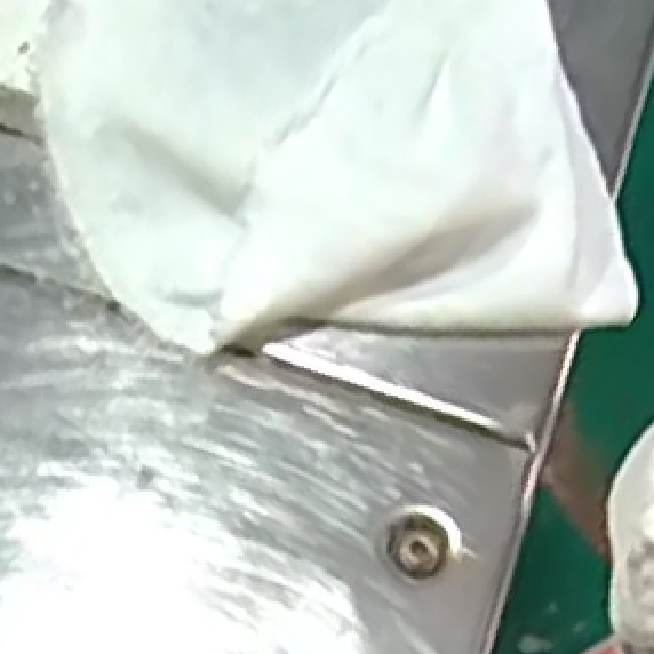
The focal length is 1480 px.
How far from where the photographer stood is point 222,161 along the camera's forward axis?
14.59 inches

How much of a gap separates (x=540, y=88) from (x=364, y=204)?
2.30 inches

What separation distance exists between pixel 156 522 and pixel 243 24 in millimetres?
139

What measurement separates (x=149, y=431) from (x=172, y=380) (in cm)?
1.4

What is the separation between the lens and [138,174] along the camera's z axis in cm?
37.6

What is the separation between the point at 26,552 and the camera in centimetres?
33.3

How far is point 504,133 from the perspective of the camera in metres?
0.38

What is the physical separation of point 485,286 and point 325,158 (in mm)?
51

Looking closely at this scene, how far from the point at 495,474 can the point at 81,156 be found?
0.431ft

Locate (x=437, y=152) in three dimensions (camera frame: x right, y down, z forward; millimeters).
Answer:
(28, -44, 372)

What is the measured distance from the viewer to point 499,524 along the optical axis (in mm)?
348

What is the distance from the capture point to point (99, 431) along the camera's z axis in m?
0.35

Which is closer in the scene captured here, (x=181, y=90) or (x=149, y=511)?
(x=149, y=511)

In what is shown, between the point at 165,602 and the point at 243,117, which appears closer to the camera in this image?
the point at 165,602

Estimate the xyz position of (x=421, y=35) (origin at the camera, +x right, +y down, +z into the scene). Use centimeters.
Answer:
(2.5, -7.7, 38.9)

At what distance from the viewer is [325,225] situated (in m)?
0.36

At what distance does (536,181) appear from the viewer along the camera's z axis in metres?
0.37

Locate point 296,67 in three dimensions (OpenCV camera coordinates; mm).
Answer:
(-8, -68, 384)

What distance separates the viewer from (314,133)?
1.226 feet

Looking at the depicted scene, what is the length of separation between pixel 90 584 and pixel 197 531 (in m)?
0.03
